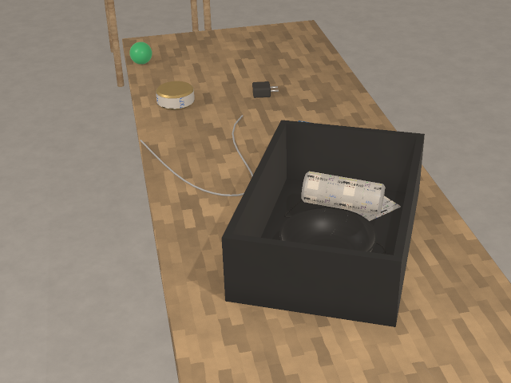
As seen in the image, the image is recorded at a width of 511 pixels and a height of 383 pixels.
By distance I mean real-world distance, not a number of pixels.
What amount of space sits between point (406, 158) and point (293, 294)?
390 mm

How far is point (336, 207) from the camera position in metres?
1.359

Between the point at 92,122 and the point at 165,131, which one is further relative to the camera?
the point at 92,122

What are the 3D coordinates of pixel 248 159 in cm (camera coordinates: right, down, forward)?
(-1.3, -6.4, 161.0)

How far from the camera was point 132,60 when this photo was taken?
200.4 centimetres

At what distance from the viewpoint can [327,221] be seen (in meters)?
1.371

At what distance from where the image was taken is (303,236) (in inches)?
53.30

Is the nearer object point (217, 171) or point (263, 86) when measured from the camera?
point (217, 171)

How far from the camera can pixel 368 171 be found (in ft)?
4.873

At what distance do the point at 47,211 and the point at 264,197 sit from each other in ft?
4.562

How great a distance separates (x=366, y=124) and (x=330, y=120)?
0.079m

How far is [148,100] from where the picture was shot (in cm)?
184.8

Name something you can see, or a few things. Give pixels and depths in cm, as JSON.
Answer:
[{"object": "can", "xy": [175, 95], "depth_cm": 178.5}]

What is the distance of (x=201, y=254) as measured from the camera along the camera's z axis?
1348 millimetres

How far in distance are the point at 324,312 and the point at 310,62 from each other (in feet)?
3.092

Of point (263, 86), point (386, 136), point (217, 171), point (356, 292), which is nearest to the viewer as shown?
point (356, 292)

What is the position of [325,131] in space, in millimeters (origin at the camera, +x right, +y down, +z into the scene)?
(126, -109, 1463)

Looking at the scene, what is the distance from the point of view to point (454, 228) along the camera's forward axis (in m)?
1.391
